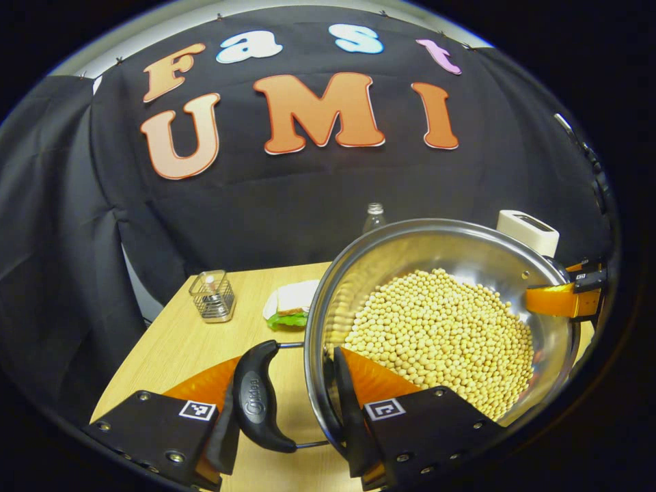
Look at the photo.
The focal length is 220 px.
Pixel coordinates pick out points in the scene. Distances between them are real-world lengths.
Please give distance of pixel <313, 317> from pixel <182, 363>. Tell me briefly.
Around 0.344 meters.

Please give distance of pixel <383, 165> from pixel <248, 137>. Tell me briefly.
Around 0.383 meters.

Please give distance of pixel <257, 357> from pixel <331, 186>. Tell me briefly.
Around 0.545 meters.

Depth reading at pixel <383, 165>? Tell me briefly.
Depth: 0.561 meters.

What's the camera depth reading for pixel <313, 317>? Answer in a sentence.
Pixel <313, 317> sits about 0.123 meters away.

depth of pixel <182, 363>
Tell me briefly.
Somewhere near 0.269 meters.

